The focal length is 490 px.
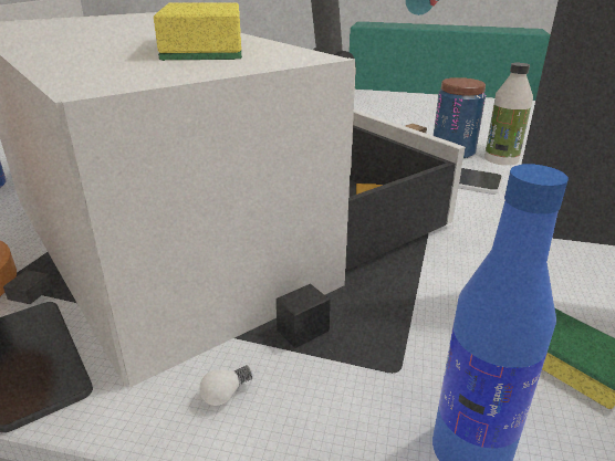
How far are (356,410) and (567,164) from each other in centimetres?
30.6

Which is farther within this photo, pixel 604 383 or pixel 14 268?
pixel 14 268

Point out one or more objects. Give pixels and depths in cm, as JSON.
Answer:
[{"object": "bottle", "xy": [510, 117], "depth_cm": 84.7}, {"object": "phone", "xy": [30, 366], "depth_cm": 45.0}, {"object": "bulb", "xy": [222, 384], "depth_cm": 41.0}]

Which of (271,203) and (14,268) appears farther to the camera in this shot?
(14,268)

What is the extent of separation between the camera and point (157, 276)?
41.0 cm

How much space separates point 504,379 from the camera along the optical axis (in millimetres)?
308

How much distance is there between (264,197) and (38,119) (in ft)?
0.623

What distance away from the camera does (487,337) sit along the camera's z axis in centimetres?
29.9

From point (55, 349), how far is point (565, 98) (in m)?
0.526

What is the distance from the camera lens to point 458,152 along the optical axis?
0.623 metres

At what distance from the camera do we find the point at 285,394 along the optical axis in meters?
0.432

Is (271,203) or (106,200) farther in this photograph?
(271,203)

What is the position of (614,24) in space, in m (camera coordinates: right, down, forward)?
(0.259, -0.173, 0.407)

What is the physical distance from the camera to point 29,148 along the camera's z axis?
48.2 cm

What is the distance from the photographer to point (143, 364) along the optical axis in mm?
437

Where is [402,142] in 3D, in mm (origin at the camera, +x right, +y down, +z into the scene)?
(135, -126, 697)

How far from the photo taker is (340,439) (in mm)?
393
